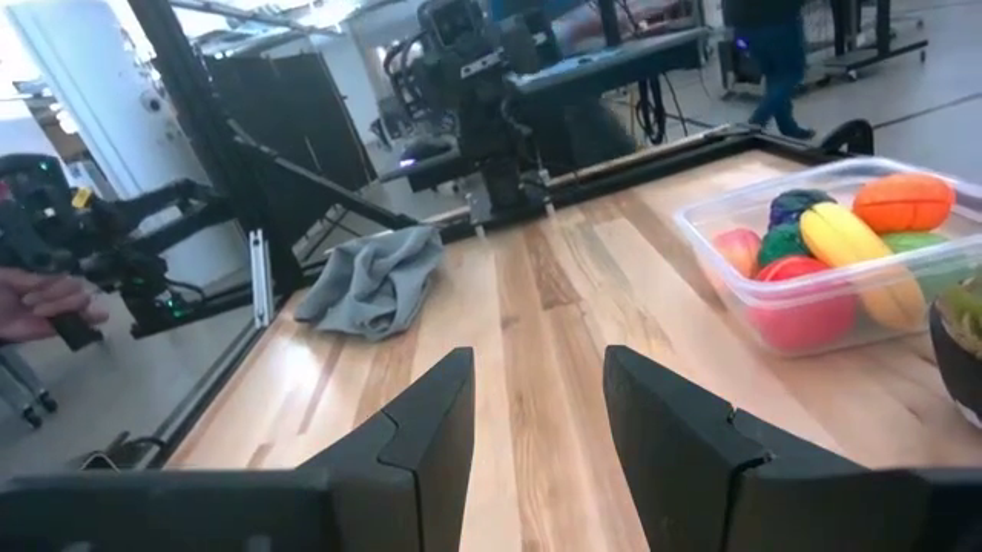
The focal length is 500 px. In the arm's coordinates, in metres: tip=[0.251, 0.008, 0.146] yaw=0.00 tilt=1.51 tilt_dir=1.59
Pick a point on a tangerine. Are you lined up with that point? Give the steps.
Tangerine: at (906, 200)
Spot straight below the gripper: below the image
Gap right in the image ≈ 0.243 m
Gap up in the image ≈ 0.221 m
Image right, in the arm's axes = (cos(yaw), sin(yaw)) = (cos(0.00), sin(0.00)) = (1.000, 0.000)
Image up, in the arm's axes = (-sin(yaw), cos(yaw)) = (0.000, 1.000)
Move = gap right × image right + gap up × image up = 0.243 × (1.000, 0.000) + 0.221 × (0.000, 1.000) = (0.243, 0.221) m
New position = tip + move = (0.251, 0.008) + (0.243, 0.221) = (0.494, 0.229) m
Distance to move = √(0.243² + 0.221²) = 0.328 m
Lined up (within 0.02 m)? 0.328 ≥ 0.02, so no
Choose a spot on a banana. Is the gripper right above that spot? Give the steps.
Banana: at (843, 238)
Spot straight below the gripper: below the image
Gap right in the image ≈ 0.191 m
Gap up in the image ≈ 0.200 m
Image right, in the arm's axes = (cos(yaw), sin(yaw)) = (cos(0.00), sin(0.00)) = (1.000, 0.000)
Image up, in the arm's axes = (-sin(yaw), cos(yaw)) = (0.000, 1.000)
Move = gap right × image right + gap up × image up = 0.191 × (1.000, 0.000) + 0.200 × (0.000, 1.000) = (0.191, 0.200) m
New position = tip + move = (0.251, 0.008) + (0.191, 0.200) = (0.442, 0.208) m
Distance to move = √(0.191² + 0.200²) = 0.277 m
Lined up (within 0.02 m)? 0.277 ≥ 0.02, so no
